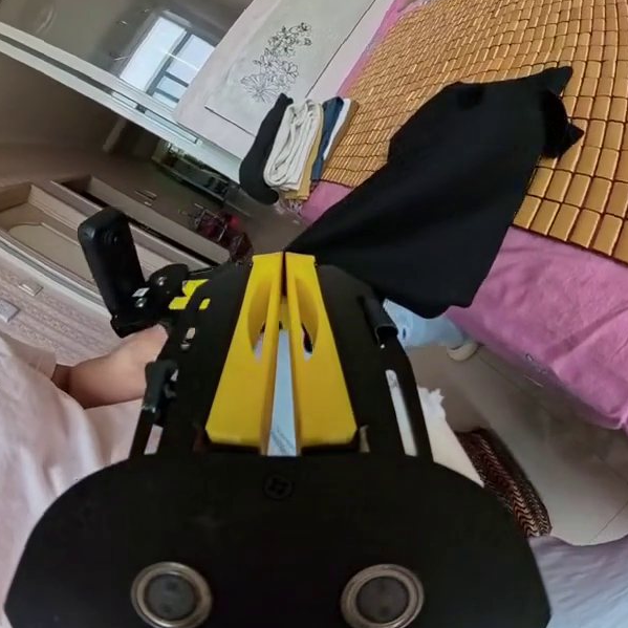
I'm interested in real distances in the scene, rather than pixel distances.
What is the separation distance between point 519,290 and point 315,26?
1141mm

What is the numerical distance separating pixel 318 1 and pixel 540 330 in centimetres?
126.2

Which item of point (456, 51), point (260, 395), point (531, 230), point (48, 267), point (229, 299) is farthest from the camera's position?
point (48, 267)

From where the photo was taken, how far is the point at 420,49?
48.7cm

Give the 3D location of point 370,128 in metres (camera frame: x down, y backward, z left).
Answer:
(-0.400, -0.556, -0.136)

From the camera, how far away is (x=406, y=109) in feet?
1.500

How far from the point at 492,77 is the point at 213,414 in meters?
0.512

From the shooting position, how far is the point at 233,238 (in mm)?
3286

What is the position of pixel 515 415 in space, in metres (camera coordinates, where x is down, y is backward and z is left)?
(0.228, -0.534, -0.421)

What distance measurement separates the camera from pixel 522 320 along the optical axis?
233 mm

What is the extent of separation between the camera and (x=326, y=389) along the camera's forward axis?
7.2 cm

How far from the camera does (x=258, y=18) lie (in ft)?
2.222

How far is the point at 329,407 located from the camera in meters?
0.069

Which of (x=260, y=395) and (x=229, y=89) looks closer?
(x=260, y=395)

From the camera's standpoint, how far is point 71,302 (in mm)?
1041

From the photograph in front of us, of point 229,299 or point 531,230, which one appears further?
point 531,230

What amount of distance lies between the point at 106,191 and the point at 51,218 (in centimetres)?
115.4

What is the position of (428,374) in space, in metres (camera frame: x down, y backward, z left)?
(0.168, -0.759, -0.303)

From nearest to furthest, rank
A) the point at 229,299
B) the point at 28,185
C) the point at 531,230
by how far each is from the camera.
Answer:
the point at 229,299 → the point at 531,230 → the point at 28,185

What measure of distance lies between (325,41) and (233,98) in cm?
42.1

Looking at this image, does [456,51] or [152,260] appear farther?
[152,260]

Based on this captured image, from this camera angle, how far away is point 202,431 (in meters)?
0.062

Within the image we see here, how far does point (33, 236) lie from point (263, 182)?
1.791 meters
